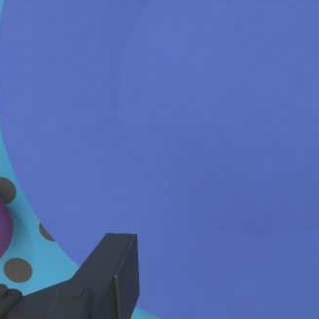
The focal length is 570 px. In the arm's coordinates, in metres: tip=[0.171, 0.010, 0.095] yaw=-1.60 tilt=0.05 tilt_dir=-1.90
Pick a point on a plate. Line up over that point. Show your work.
Plate: at (271, 127)
Where the gripper would land: (273, 127)
Gap right in the image ≈ -0.001 m
Gap up in the image ≈ 0.000 m
Image right, in the arm's axes = (cos(yaw), sin(yaw)) = (cos(-1.60), sin(-1.60)) = (-0.029, -1.000)
Image up, in the arm's axes = (-sin(yaw), cos(yaw)) = (1.000, -0.029)
Move = gap right × image right + gap up × image up = -0.001 × (-0.029, -1.000) + 0.000 × (1.000, -0.029) = (0.000, 0.001) m
Target = tip + move = (0.171, 0.010) + (0.000, 0.001) = (0.171, 0.011) m
Length of the move = √(0.000² + 0.001²) = 0.001 m
Lined up to begin with (within 0.02 m)? 0.001 < 0.02, so yes
